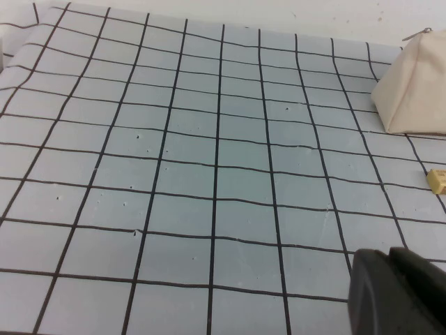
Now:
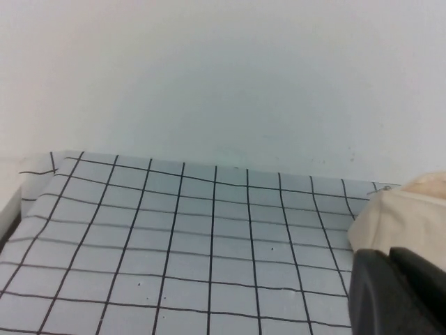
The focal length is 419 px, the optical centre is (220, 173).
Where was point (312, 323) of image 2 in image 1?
[330, 178]
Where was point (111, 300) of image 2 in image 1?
[106, 151]
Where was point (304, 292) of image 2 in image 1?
[321, 150]
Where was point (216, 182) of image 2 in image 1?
[223, 41]
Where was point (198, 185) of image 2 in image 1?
[204, 44]
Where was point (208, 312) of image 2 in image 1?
[215, 166]
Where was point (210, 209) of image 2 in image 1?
[217, 69]
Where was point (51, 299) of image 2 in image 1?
[37, 148]
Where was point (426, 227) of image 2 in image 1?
out of view
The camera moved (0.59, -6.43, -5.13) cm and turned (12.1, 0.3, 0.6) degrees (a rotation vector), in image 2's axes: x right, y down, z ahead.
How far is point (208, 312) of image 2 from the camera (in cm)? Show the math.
In image 1: (215, 166)
Lens distortion: small
With the camera's turn undone = (215, 166) rotated by (-12.1, -0.3, -0.6) degrees = (213, 256)
Parallax in y = 256 − 312 = -56 px
Pixels from centre = 256 − 173 = 83 px
Depth = (focal length × move down − pixels from centre × move ahead) ÷ parallax = (419 × (-6.43) − 83 × (-5.13)) ÷ (-56) = (-2694.17 − (-425.79)) ÷ (-56) = -2268.38 ÷ (-56) = 40.5 cm
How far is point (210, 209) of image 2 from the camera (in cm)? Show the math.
In image 1: (217, 69)
Lens distortion: small
With the camera's turn undone = (217, 69) rotated by (-12.1, -0.3, -0.6) degrees = (214, 160)
Parallax in y = 160 − 209 = -49 px
Pixels from centre = 160 − 173 = -13 px
Depth = (focal length × move down − pixels from centre × move ahead) ÷ parallax = (419 × (-6.43) − (-13) × (-5.13)) ÷ (-49) = (-2694.17 − 66.69) ÷ (-49) = -2760.86 ÷ (-49) = 56.3 cm
